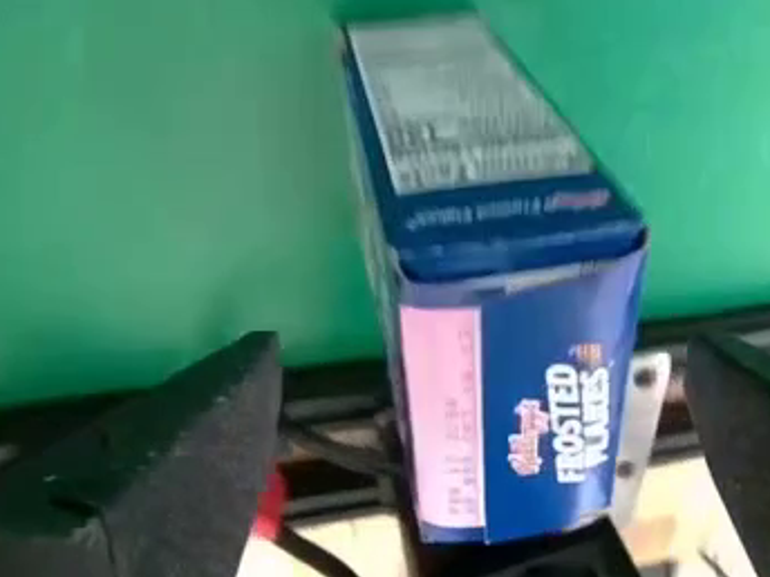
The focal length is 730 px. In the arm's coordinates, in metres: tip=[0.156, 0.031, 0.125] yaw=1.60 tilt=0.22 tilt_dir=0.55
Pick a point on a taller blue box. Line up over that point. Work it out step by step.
Taller blue box: at (504, 226)
Spot straight below the gripper: (489, 326)
Gap right in the picture ≈ 0.003 m
Gap up in the picture ≈ 0.014 m
Picture right, in the arm's axes = (cos(yaw), sin(yaw)) = (cos(1.60), sin(1.60)) = (-0.029, 1.000)
Picture up, in the arm's axes = (-sin(yaw), cos(yaw)) = (-1.000, -0.029)
Move = gap right * picture right + gap up * picture up = 0.003 * (-0.029, 1.000) + 0.014 * (-1.000, -0.029) = (-0.014, 0.003) m
Goal = tip + move = (0.156, 0.031) + (-0.014, 0.003) = (0.142, 0.034) m
Distance to move = sqrt((-0.014)^2 + 0.003^2) = 0.014 m
Already lined up (within 0.02 m)? 0.014 < 0.02, so yes
